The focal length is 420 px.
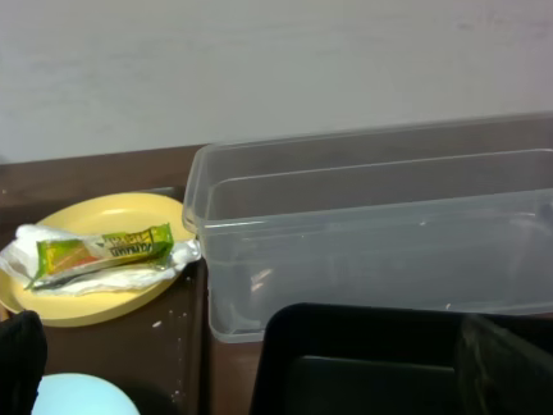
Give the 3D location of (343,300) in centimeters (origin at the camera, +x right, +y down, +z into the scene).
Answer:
(4.7, 6.6, 30.1)

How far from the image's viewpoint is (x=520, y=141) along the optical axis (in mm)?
382

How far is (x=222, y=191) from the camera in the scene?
368mm

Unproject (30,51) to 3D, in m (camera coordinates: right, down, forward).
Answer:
(-0.339, -0.214, 0.538)

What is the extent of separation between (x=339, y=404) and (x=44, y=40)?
56.5cm

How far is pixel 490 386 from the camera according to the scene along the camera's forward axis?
8.6 centimetres

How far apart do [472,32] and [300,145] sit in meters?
0.38

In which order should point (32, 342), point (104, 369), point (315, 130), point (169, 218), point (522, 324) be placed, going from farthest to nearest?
1. point (315, 130)
2. point (169, 218)
3. point (104, 369)
4. point (522, 324)
5. point (32, 342)

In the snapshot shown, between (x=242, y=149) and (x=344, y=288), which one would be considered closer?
(x=344, y=288)

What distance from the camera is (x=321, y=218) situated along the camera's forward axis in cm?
25.3

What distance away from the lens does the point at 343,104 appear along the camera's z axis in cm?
61.5

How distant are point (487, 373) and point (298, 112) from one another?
1.823 ft

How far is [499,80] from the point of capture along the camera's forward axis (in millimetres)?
618

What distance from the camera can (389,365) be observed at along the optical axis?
28.2 centimetres

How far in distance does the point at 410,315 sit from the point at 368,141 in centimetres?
16.0

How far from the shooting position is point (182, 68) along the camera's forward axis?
1.860ft

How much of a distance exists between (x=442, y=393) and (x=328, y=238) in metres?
0.12

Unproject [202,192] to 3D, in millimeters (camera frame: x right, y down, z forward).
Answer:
(-55, -11, 305)

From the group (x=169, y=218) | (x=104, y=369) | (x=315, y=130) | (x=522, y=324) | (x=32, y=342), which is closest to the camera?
(x=32, y=342)

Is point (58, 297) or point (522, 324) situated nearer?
point (522, 324)

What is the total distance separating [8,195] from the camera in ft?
1.73

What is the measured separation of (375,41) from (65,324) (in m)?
0.51
